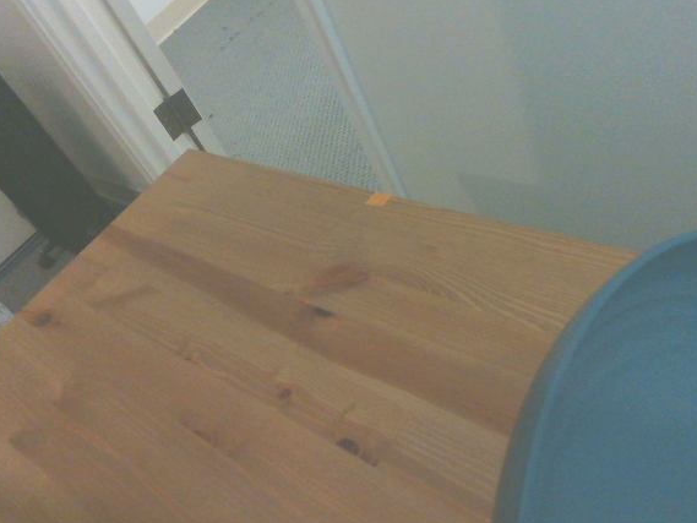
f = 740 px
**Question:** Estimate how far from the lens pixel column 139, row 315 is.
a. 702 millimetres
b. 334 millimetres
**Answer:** a.

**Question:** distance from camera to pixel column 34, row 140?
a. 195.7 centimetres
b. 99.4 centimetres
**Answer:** a.

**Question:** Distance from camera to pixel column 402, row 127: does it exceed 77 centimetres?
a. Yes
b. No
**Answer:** a.

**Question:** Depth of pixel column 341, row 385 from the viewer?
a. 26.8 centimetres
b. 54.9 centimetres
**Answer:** b.

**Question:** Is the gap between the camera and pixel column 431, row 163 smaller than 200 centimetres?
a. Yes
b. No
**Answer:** a.

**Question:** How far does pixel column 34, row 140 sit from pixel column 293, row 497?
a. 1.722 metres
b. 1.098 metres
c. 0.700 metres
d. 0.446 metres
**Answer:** a.

